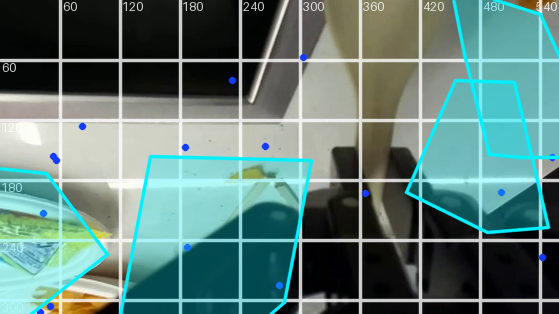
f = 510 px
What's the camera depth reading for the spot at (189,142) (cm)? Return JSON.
{"value_cm": 23.4}
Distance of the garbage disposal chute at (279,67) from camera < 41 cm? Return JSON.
{"value": true}
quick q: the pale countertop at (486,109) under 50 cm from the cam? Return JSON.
{"value": true}
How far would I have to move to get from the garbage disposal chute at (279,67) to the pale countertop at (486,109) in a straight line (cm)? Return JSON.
{"value_cm": 11.5}
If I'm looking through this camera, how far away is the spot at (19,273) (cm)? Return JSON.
{"value_cm": 31.3}
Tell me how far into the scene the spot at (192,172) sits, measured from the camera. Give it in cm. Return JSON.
{"value_cm": 26.1}
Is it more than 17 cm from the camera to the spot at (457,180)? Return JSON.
{"value": true}
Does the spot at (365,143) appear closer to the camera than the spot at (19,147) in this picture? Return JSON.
{"value": true}
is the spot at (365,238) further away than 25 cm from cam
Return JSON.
{"value": false}
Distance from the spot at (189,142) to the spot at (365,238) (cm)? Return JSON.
{"value_cm": 14.3}
